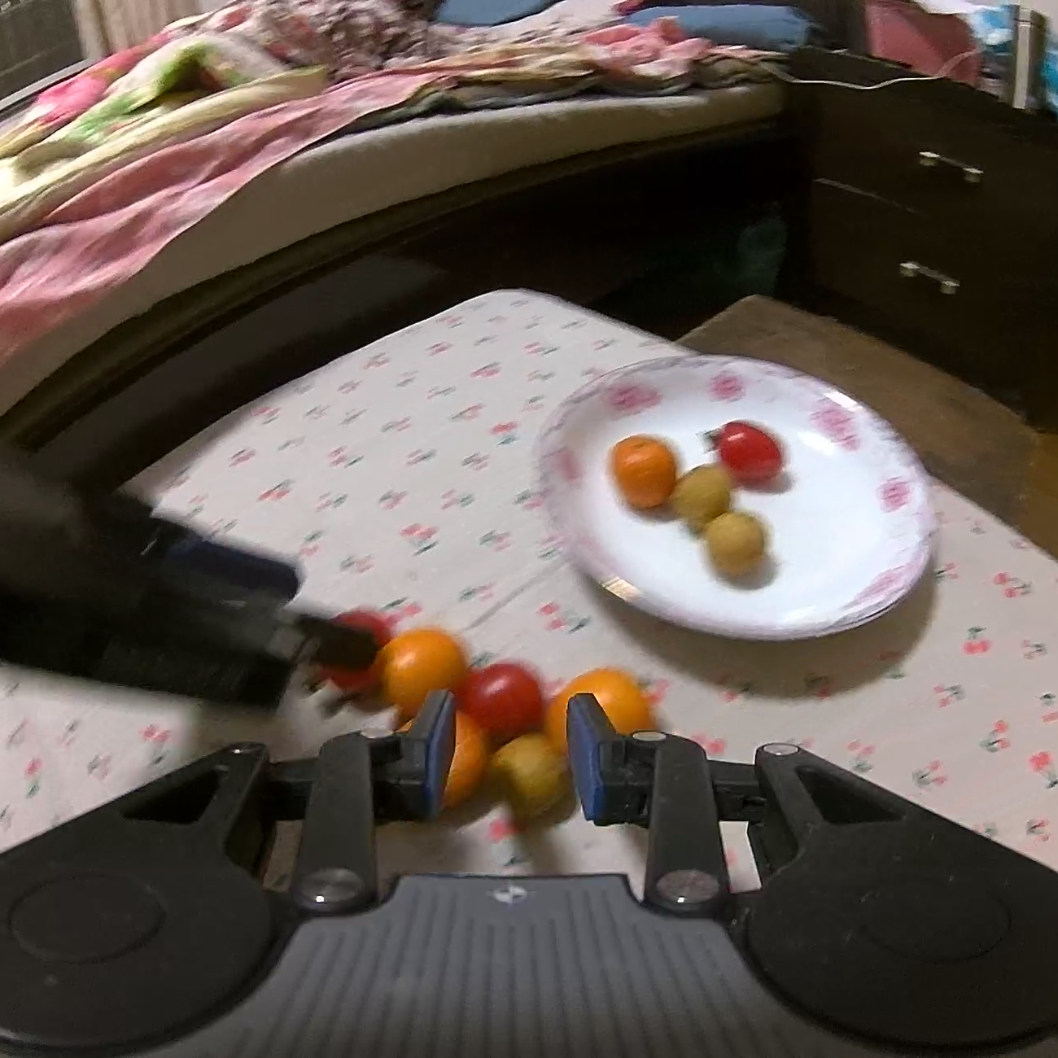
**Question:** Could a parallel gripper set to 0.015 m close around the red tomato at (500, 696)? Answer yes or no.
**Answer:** no

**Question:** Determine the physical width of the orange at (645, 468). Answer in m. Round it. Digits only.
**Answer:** 0.03

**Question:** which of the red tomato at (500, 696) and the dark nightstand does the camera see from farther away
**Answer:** dark nightstand

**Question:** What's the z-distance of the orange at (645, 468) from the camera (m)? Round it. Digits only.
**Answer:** 0.26

